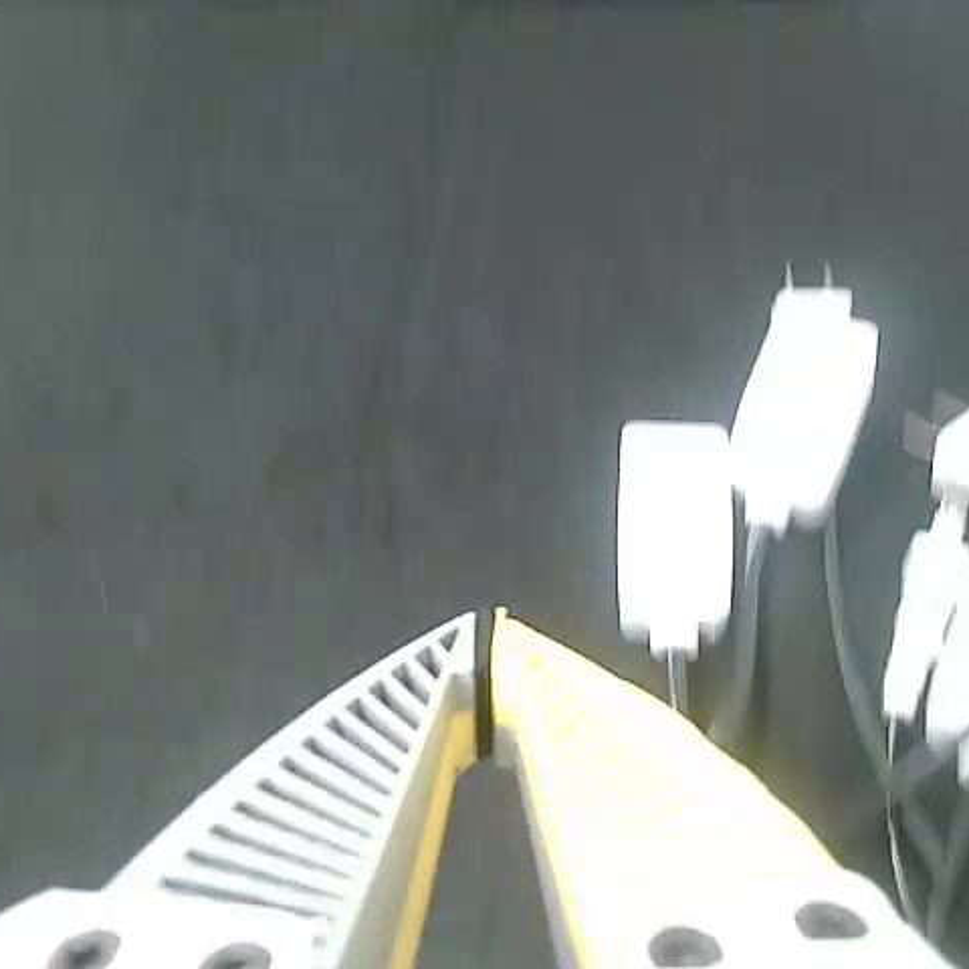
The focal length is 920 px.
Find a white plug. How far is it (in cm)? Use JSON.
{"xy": [802, 408], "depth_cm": 25.4}
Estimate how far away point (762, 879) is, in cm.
7.8
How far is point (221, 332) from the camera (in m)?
0.31
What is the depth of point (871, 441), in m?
0.28
